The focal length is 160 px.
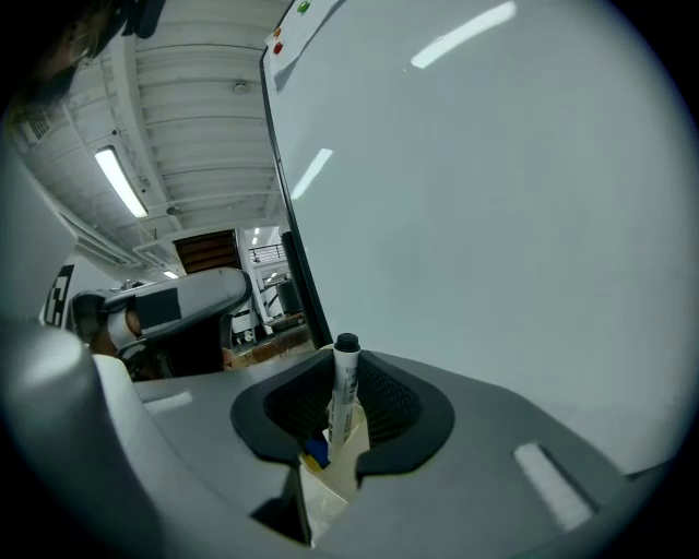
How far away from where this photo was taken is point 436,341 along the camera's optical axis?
0.339ft

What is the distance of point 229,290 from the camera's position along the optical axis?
4.09 inches

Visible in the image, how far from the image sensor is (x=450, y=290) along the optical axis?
0.090m

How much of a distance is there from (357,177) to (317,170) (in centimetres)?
5.8

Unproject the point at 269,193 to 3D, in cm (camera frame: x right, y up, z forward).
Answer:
(-134.2, 134.3, 239.7)

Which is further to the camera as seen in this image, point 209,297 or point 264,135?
point 264,135

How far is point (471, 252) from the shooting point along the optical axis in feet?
0.248

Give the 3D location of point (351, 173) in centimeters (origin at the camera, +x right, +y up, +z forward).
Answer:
(0.0, 8.3, 12.2)

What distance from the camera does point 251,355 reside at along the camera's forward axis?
7.724ft

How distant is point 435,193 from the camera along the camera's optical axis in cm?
8.1

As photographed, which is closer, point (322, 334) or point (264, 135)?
point (322, 334)

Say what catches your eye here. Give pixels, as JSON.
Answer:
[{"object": "marker", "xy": [345, 388]}]

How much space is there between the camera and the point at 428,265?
0.097m

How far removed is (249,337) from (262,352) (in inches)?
18.96

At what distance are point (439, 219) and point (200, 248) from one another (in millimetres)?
3875

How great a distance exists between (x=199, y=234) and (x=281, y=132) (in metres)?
3.229

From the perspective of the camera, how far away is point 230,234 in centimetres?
283.7
